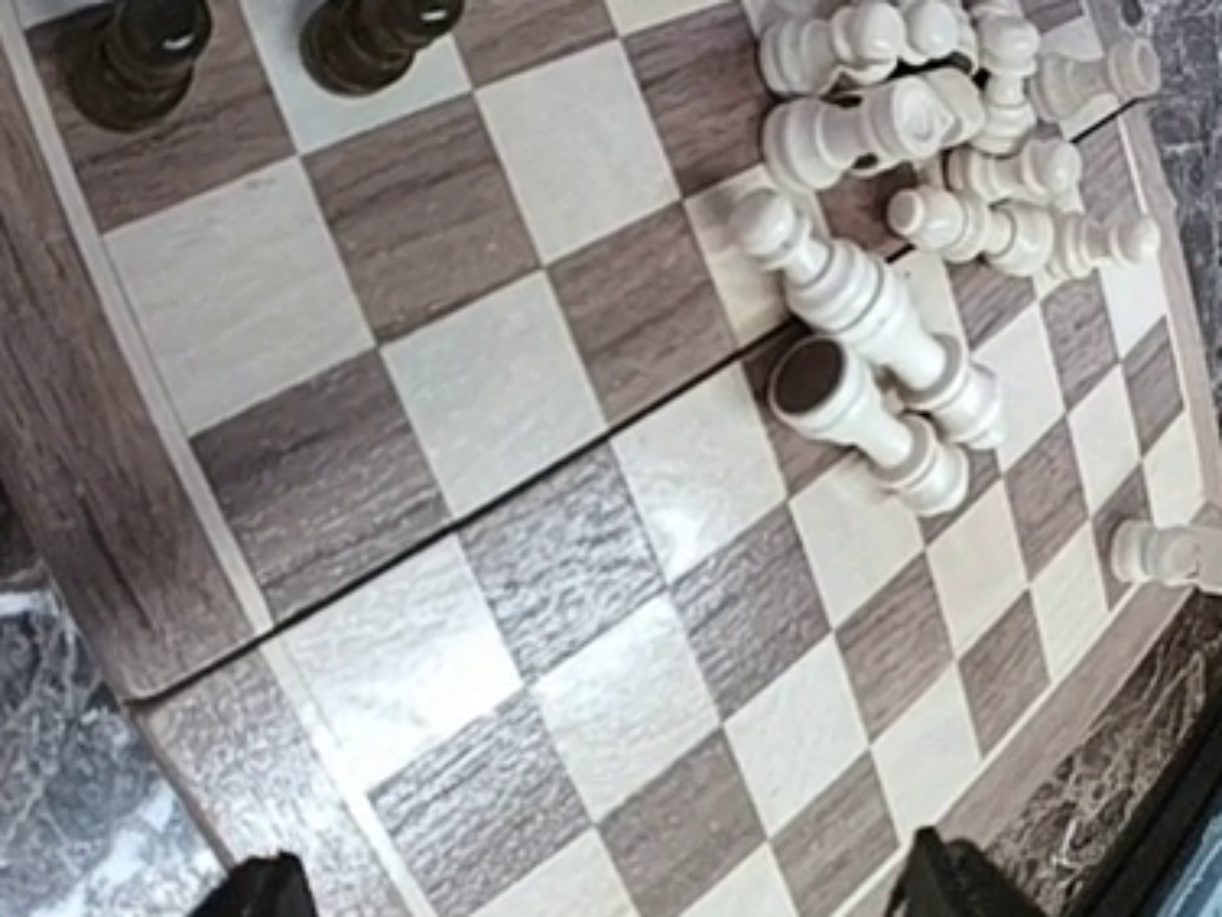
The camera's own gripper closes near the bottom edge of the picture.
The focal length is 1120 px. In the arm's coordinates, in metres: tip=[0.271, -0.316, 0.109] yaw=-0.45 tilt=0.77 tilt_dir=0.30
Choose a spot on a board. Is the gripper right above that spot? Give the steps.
Board: at (411, 492)
Spot straight below the gripper: (326, 730)
Offset right in the image ≈ 0.014 m
Offset up in the image ≈ 0.035 m
Image right, in the arm's axes = (cos(yaw), sin(yaw)) = (cos(-0.45), sin(-0.45)) = (0.900, -0.435)
Image up, in the arm's axes = (-sin(yaw), cos(yaw)) = (0.435, 0.900)
Move = offset right · image right + offset up · image up = 0.014 · (0.900, -0.435) + 0.035 · (0.435, 0.900) = (0.028, 0.025) m
New position = tip + move = (0.271, -0.316) + (0.028, 0.025) = (0.299, -0.291) m
Distance to move = √(0.028² + 0.025²) = 0.038 m
Lined up (within 0.02 m)? 0.038 ≥ 0.02, so no
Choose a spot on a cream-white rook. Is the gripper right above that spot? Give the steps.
Cream-white rook: at (823, 395)
Spot straight below the gripper: (326, 730)
Offset right in the image ≈ 0.084 m
Offset up in the image ≈ 0.047 m
Image right, in the arm's axes = (cos(yaw), sin(yaw)) = (cos(-0.45), sin(-0.45)) = (0.900, -0.435)
Image up, in the arm's axes = (-sin(yaw), cos(yaw)) = (0.435, 0.900)
Move = offset right · image right + offset up · image up = 0.084 · (0.900, -0.435) + 0.047 · (0.435, 0.900) = (0.096, 0.006) m
New position = tip + move = (0.271, -0.316) + (0.096, 0.006) = (0.367, -0.310) m
Distance to move = √(0.096² + 0.006²) = 0.096 m
Lined up (within 0.02 m)? 0.096 ≥ 0.02, so no
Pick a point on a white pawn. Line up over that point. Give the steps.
White pawn: at (1207, 557)
Spot straight below the gripper: (326, 730)
Offset right in the image ≈ 0.211 m
Offset up in the image ≈ 0.003 m
Image right, in the arm's axes = (cos(yaw), sin(yaw)) = (cos(-0.45), sin(-0.45)) = (0.900, -0.435)
Image up, in the arm's axes = (-sin(yaw), cos(yaw)) = (0.435, 0.900)
Move = offset right · image right + offset up · image up = 0.211 · (0.900, -0.435) + 0.003 · (0.435, 0.900) = (0.191, -0.089) m
New position = tip + move = (0.271, -0.316) + (0.191, -0.089) = (0.462, -0.405) m
Distance to move = √(0.191² + (-0.089)²) = 0.211 m
Lined up to begin with (within 0.02 m)? 0.211 ≥ 0.02, so no
